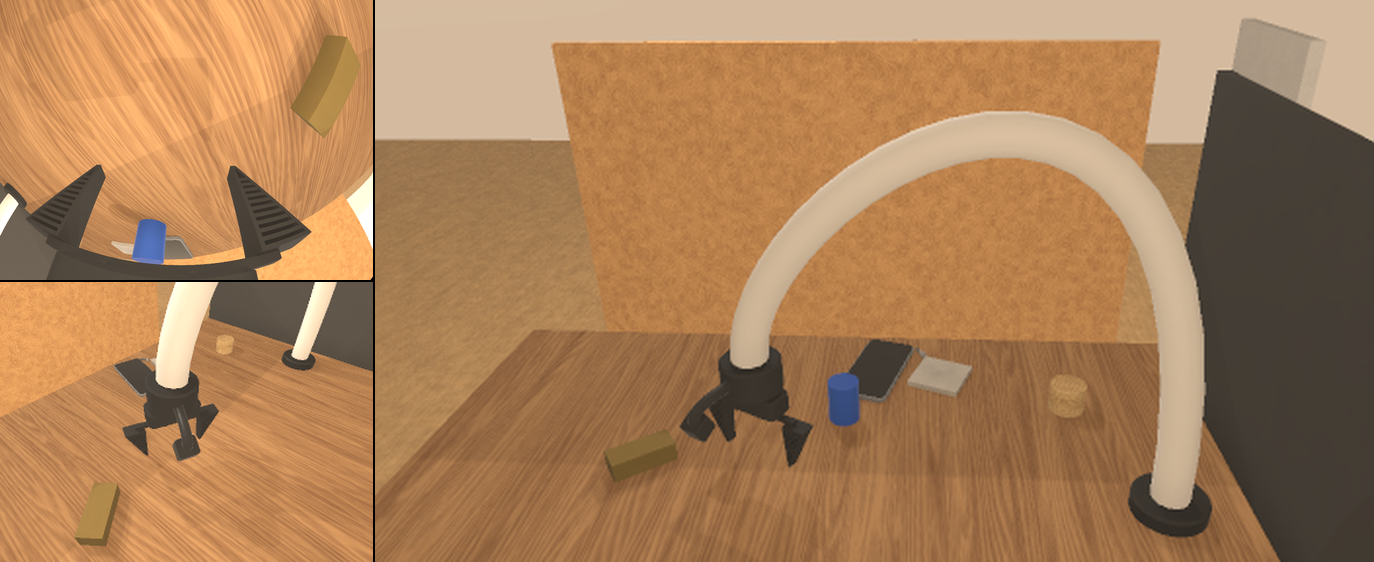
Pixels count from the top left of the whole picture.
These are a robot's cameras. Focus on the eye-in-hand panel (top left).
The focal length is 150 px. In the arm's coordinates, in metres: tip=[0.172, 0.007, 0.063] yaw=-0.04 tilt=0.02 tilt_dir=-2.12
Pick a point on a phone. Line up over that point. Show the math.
Phone: at (176, 249)
Going straight down, the gripper lands at: (166, 151)
Error right in the picture ≈ 0.003 m
Error up in the picture ≈ -0.242 m
Picture right, in the arm's axes = (cos(yaw), sin(yaw)) = (cos(-0.04), sin(-0.04)) = (0.999, -0.040)
Picture up, in the arm's axes = (-sin(yaw), cos(yaw)) = (0.040, 0.999)
Move = error right · picture right + error up · picture up = 0.003 · (0.999, -0.040) + (-0.242) · (0.040, 0.999) = (-0.007, -0.242) m
New position = tip + move = (0.172, 0.007) + (-0.007, -0.242) = (0.165, -0.235) m
Length of the move = √((-0.007)² + (-0.242)²) = 0.242 m
Lined up to begin with (within 0.02 m)? 0.242 ≥ 0.02, so no
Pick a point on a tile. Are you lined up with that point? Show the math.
Tile: at (123, 247)
Going straight down, the gripper lands at: (166, 151)
Error right in the picture ≈ -0.117 m
Error up in the picture ≈ -0.275 m
Picture right, in the arm's axes = (cos(yaw), sin(yaw)) = (cos(-0.04), sin(-0.04)) = (0.999, -0.040)
Picture up, in the arm's axes = (-sin(yaw), cos(yaw)) = (0.040, 0.999)
Move = error right · picture right + error up · picture up = -0.117 · (0.999, -0.040) + (-0.275) · (0.040, 0.999) = (-0.128, -0.270) m
New position = tip + move = (0.172, 0.007) + (-0.128, -0.270) = (0.044, -0.263) m
Length of the move = √((-0.128)² + (-0.270)²) = 0.299 m
Lined up (within 0.02 m)? 0.299 ≥ 0.02, so no
